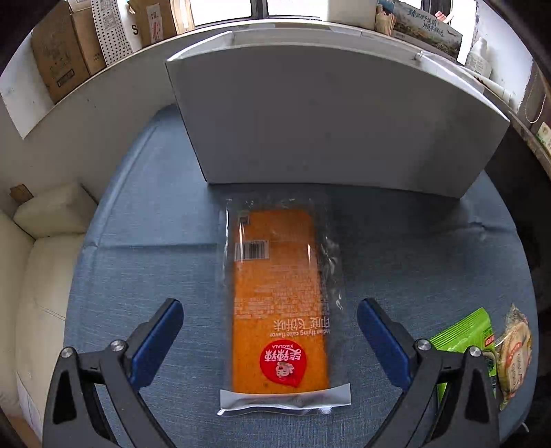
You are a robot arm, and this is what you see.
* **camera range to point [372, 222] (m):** 0.160
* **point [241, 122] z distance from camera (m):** 0.130
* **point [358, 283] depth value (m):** 0.137
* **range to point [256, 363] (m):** 0.107
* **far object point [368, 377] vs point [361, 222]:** point [361, 222]
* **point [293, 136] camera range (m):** 0.140
